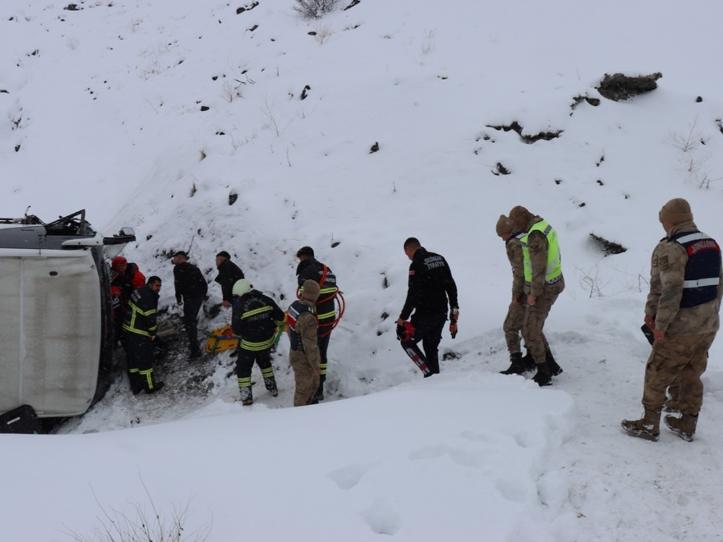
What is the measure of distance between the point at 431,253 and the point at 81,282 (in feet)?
14.4

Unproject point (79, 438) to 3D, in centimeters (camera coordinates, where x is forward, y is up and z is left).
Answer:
(511, -150, 252)

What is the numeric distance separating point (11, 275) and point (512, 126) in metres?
8.47

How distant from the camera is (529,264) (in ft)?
19.6

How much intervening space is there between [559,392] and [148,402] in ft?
18.5

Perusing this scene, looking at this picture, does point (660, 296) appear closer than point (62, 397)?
Yes

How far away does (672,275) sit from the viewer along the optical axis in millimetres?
4601

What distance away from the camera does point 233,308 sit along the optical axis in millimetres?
7628

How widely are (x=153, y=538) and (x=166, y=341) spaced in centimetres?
619

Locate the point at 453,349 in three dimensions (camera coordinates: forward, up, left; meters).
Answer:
(7.60, -1.03, -1.20)

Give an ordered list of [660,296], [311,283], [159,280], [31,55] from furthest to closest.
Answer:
[31,55], [159,280], [311,283], [660,296]

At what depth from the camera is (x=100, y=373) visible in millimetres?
8183

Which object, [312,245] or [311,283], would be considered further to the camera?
[312,245]

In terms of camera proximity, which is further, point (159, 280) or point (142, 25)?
point (142, 25)

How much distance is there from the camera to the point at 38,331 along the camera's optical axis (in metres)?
7.15

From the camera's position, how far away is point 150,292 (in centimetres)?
820

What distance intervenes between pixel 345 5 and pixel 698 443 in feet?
49.9

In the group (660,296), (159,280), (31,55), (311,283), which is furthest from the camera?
(31,55)

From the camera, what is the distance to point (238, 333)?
748 centimetres

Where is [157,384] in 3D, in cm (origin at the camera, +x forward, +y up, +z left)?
(848, -167, 302)

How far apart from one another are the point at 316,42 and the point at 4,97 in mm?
10231

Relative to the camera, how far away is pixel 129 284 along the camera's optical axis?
30.0 feet

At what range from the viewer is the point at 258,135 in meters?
12.3
